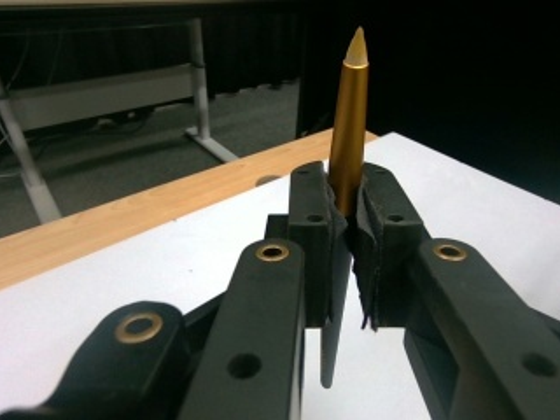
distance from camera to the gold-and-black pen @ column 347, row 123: 3.8 inches.
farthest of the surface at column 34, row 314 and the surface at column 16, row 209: The surface at column 16, row 209.
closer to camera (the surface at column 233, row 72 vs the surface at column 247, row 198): The surface at column 247, row 198.
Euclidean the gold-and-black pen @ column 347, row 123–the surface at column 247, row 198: 14.4 inches.
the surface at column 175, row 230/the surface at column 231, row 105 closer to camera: The surface at column 175, row 230.
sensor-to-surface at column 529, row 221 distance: 17.2 inches.
